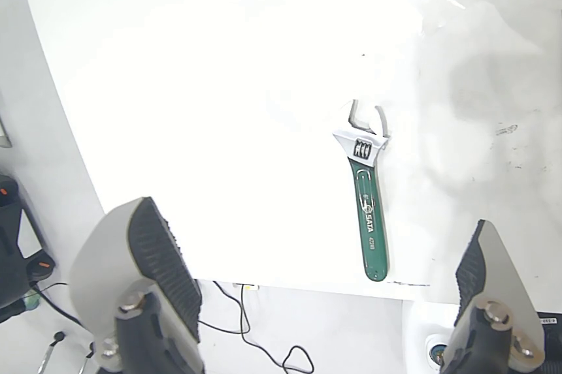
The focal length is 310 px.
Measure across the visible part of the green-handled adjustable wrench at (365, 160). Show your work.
True size ≈ 13.8 cm
Edge pixels: (353, 101), (388, 261)
Apparent size = √((388 - 353)² + (261 - 101)²) = 164 px
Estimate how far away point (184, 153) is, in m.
0.30
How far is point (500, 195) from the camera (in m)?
0.22
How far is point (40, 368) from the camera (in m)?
1.81
